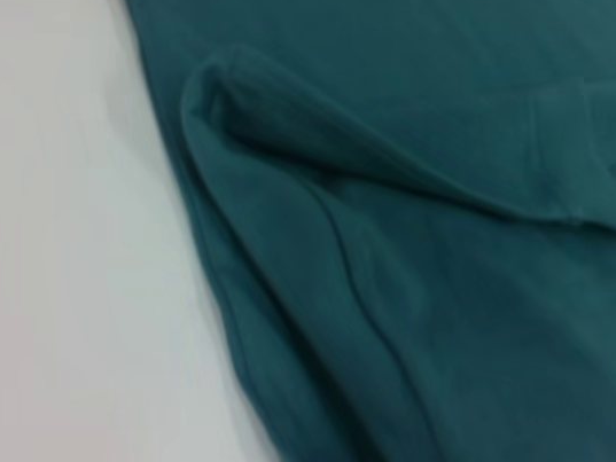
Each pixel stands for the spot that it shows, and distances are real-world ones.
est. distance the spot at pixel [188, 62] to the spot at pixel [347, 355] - 5 inches
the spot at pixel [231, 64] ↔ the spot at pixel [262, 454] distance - 5 inches
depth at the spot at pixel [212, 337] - 9 inches
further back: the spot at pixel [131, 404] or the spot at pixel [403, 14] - the spot at pixel [403, 14]
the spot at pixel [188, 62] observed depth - 11 inches
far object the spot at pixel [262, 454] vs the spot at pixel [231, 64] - the spot at pixel [231, 64]
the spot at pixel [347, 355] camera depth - 9 inches
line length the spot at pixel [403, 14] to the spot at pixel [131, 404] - 9 inches
